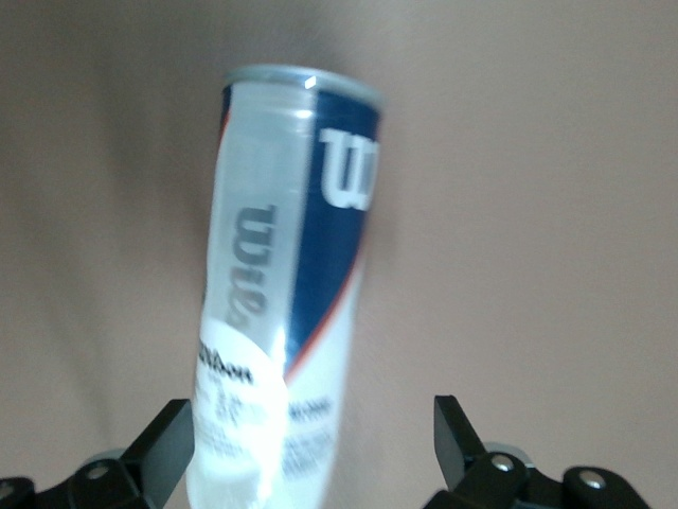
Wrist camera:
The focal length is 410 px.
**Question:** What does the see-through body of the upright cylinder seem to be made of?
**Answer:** It seems to be made of clear plastic.

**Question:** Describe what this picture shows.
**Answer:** A clear cylindrical container with a blue, white and red label stands against a plain beige background, with two black gripper fingers at the bottom of the view.

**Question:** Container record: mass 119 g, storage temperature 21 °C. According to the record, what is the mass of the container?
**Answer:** The container's mass is 119 g.

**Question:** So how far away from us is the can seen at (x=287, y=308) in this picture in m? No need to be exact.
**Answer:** 0.16

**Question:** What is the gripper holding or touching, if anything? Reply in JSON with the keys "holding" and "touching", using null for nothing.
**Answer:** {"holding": null, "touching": null}

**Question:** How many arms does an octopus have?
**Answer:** An octopus has eight arms.

